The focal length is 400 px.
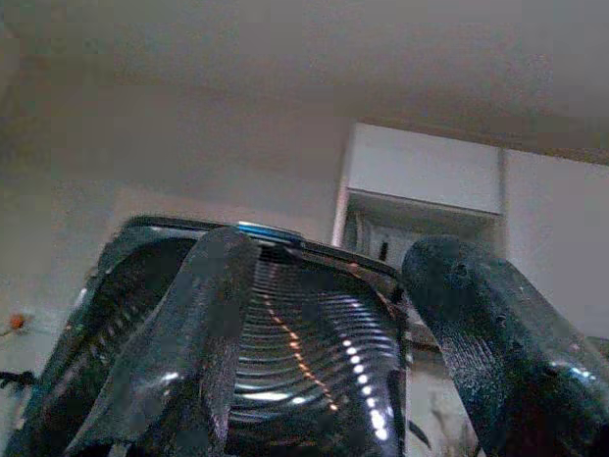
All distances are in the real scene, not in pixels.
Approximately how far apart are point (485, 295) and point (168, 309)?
55 mm

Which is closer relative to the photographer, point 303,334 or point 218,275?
point 218,275

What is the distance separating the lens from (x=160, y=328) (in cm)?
6.2

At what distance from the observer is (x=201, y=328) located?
6.3 cm

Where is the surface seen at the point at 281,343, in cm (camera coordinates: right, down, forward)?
(-3.0, 15.3, 52.8)

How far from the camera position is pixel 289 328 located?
0.54 metres

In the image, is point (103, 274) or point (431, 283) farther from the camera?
point (103, 274)

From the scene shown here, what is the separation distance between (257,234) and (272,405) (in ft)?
0.79

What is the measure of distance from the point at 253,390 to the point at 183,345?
47.6 cm

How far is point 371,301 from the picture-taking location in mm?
589

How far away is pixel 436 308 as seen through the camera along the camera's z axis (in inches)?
3.49

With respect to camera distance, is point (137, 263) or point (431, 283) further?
point (137, 263)

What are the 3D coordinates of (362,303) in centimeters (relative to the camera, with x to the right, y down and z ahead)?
(8.4, 11.0, 58.2)

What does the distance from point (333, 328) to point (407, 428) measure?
15.7 cm

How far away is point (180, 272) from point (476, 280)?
0.06 metres

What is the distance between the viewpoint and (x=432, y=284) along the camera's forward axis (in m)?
0.09

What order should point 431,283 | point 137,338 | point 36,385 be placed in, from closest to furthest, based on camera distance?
point 137,338, point 431,283, point 36,385

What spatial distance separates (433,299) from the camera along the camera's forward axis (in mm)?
90

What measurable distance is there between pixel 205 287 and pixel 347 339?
0.50 meters

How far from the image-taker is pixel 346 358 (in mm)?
533

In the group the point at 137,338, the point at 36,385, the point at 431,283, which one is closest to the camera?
the point at 137,338

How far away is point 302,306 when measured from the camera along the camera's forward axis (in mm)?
561

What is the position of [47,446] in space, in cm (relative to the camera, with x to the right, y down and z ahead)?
(-27.3, 23.2, 42.0)
